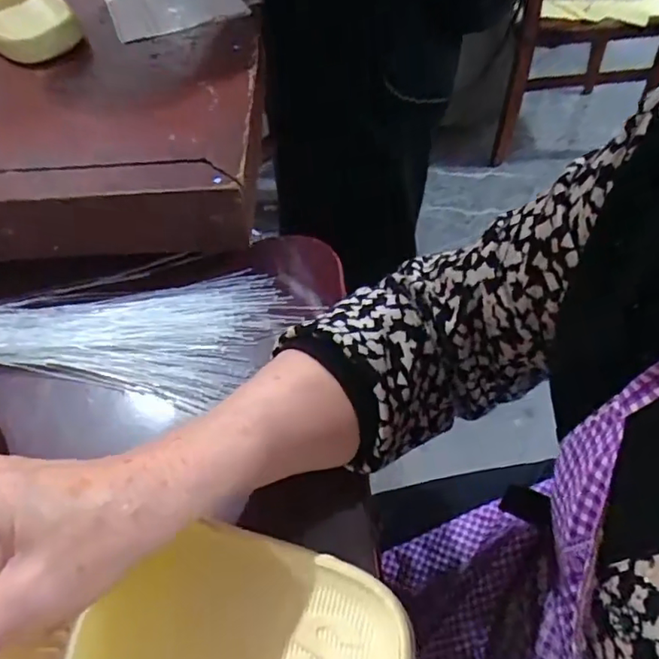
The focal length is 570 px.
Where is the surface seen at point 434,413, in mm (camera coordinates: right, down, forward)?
(63, 50, 348)

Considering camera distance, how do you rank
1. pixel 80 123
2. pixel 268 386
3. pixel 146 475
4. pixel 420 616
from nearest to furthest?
pixel 146 475
pixel 268 386
pixel 80 123
pixel 420 616

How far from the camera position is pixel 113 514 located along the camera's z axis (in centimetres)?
22.7

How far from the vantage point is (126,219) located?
42.7cm

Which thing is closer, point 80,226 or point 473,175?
point 80,226

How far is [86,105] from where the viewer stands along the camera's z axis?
18.74 inches

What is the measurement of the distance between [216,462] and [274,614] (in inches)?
3.51

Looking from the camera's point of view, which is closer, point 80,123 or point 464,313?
point 464,313

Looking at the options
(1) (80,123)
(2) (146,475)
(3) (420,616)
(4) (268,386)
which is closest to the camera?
(2) (146,475)

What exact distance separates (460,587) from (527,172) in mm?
1434

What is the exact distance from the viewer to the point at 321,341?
12.63 inches

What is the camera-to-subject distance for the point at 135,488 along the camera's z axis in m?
0.235

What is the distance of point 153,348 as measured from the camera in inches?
16.10

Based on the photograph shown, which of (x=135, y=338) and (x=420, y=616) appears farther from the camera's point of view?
(x=420, y=616)

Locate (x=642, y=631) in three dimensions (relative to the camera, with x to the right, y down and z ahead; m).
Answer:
(0.116, 0.112, 0.221)

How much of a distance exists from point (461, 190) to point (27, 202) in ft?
4.661

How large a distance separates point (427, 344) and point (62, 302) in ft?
0.942

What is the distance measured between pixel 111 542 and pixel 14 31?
52.6 centimetres

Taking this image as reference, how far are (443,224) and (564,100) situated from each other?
0.892 meters

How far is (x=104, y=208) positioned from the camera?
0.417m

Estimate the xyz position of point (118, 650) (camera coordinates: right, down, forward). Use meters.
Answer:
(-0.099, 0.149, 0.268)

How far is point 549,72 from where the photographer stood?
154.4cm

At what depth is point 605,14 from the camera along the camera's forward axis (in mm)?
1389
